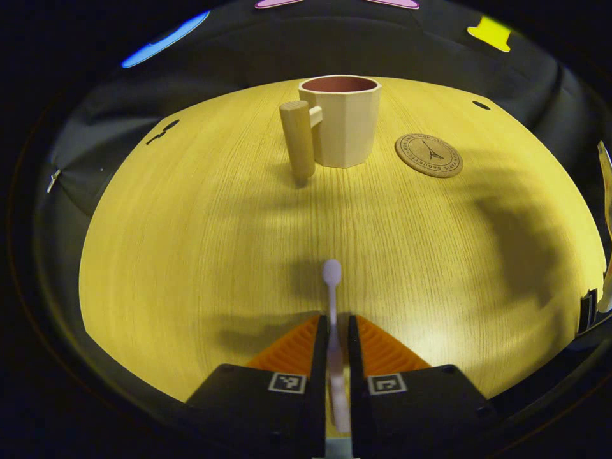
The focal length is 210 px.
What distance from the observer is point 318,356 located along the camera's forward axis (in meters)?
0.087

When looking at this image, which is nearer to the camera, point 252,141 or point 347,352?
point 347,352

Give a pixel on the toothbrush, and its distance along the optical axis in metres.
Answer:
(333, 299), 0.146 metres

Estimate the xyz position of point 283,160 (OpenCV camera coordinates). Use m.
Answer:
(-0.030, -0.093, 0.234)

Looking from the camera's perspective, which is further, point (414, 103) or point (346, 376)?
point (414, 103)

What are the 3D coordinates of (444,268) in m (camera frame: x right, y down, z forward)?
(0.118, 0.039, 0.144)

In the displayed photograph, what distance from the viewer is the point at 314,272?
0.164 metres

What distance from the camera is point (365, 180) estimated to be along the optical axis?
201mm

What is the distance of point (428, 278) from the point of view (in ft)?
0.470

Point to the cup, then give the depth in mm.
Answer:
[344,125], 163 mm

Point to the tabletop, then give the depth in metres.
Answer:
(188,255), 0.193 metres

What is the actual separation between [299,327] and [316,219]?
0.107 metres

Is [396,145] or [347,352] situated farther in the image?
[396,145]

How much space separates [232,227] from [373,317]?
0.161 m

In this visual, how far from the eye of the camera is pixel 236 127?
29.9 centimetres

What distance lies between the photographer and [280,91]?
1.182 ft

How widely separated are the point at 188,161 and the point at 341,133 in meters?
0.250

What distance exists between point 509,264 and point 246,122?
0.440 meters

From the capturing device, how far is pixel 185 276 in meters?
0.182

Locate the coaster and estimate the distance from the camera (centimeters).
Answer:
(428, 155), 20.5 centimeters

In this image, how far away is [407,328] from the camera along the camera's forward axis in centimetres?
12.8
